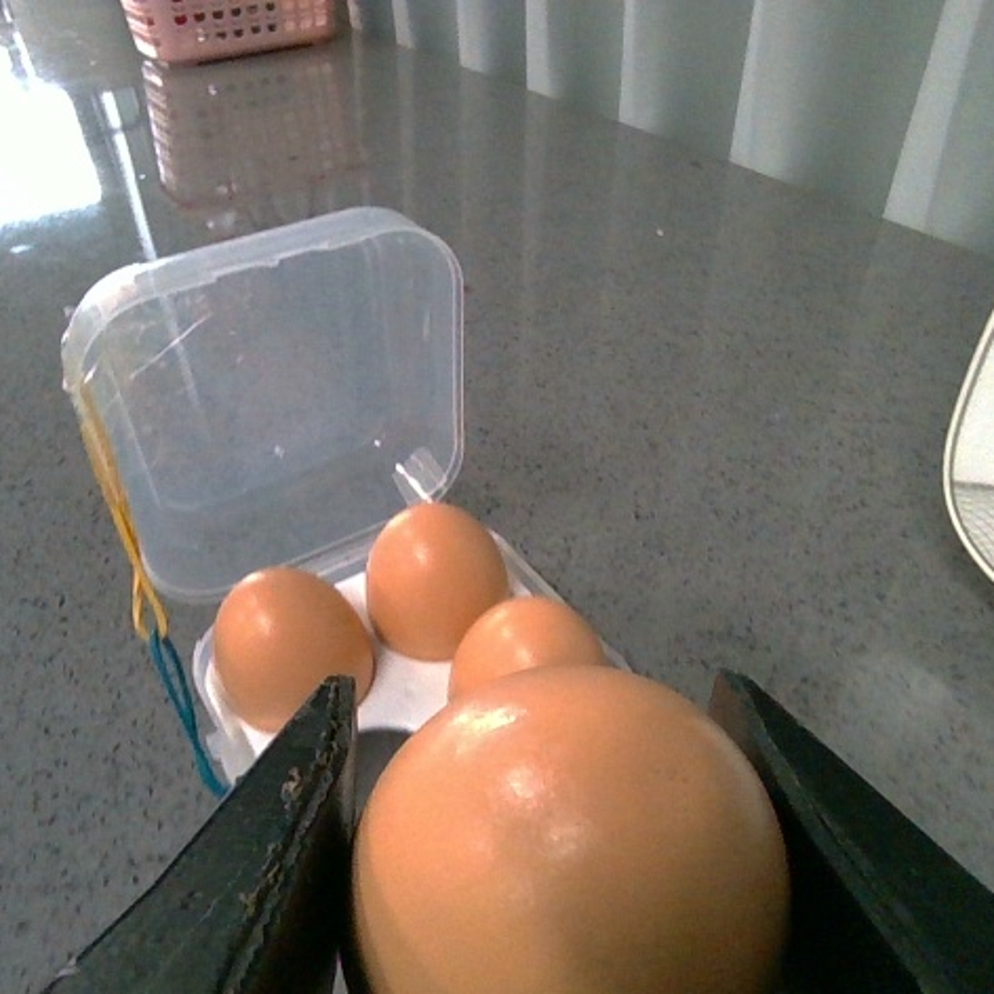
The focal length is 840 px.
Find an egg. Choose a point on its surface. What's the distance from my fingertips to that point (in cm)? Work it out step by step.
Where the fingertips would meet: pixel (513, 704), depth: about 10.0 cm
Egg: pixel (569, 843), depth: about 6.9 cm
Ahead = object depth - fingertip depth = 6.9 - 10.0 = -3.1 cm
Right of the fingertips: about 0.2 cm
Down from the fingertips: about 0.4 cm
Distance = sqrt(ahead^2 + right^2 + down^2) = sqrt((-3.1)^2 + 0.2^2 + 0.4^2) = 3.1 cm
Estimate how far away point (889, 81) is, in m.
0.513
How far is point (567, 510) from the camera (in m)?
0.334
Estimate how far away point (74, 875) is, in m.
0.225
